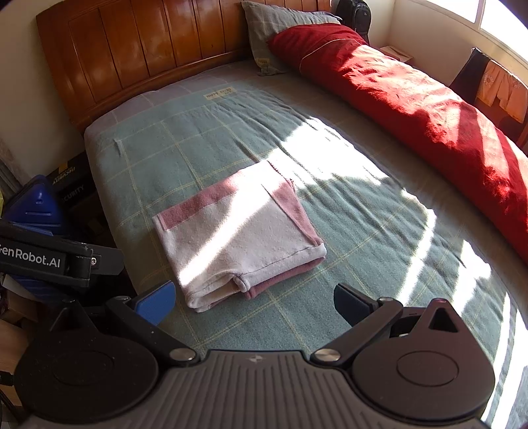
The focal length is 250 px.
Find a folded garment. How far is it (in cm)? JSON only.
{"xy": [238, 238], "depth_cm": 41.7}
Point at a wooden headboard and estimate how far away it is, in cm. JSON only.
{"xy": [148, 47], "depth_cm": 71.1}
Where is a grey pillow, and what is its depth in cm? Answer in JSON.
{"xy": [262, 27], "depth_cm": 82.2}
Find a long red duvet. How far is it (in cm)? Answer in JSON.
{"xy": [412, 99], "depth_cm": 59.3}
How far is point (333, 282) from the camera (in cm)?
41.5
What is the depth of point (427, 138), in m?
0.549
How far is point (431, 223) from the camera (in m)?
0.490
